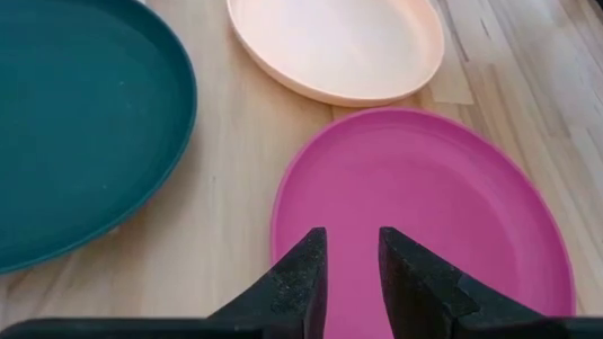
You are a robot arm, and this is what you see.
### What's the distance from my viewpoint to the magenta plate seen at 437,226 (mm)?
244 mm

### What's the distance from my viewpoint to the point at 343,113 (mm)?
281 mm

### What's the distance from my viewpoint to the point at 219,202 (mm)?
228 mm

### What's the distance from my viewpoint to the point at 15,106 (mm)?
226 mm

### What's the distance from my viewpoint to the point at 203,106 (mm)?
258 mm

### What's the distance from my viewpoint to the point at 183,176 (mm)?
231 mm

